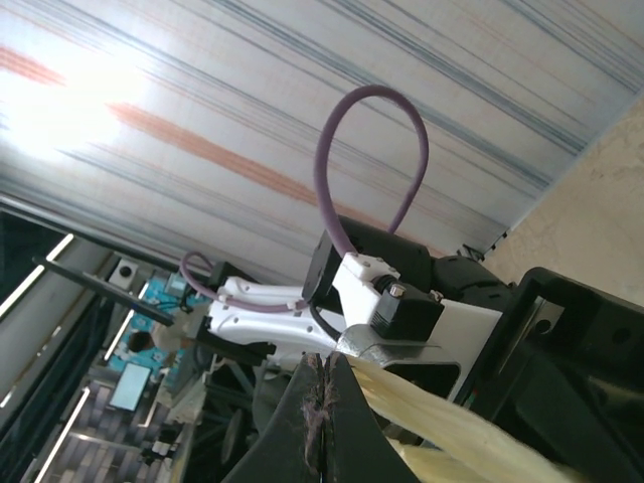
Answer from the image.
### The spot at pixel (466, 269): less than 200 millimeters from camera? Return a boolean.
false

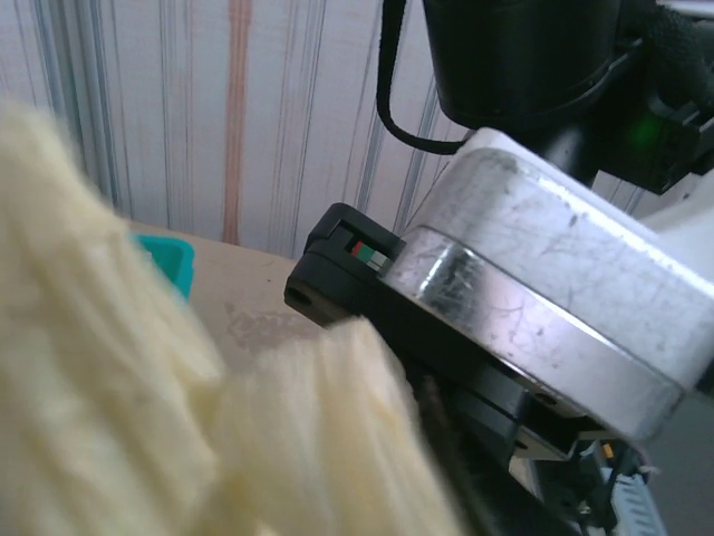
### The spot at pixel (623, 281): less than 200 millimeters from camera? Return a boolean.
true

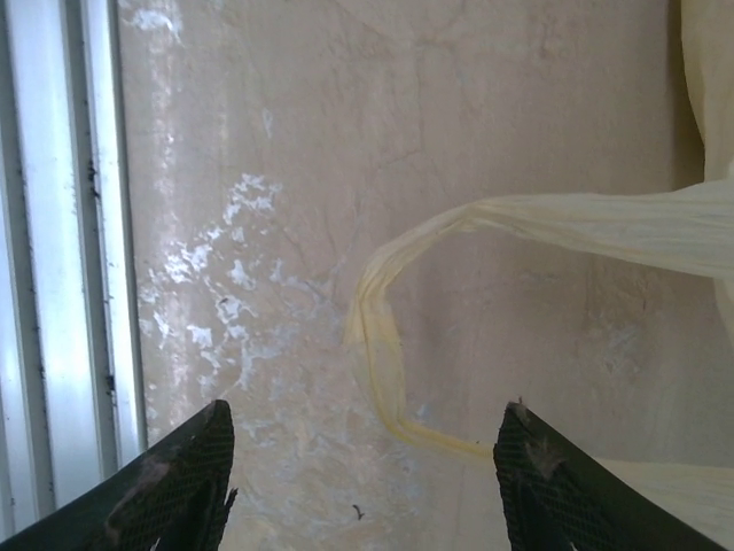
### The spot at pixel (514, 186): less than 100 millimeters from camera? Return a boolean.
false

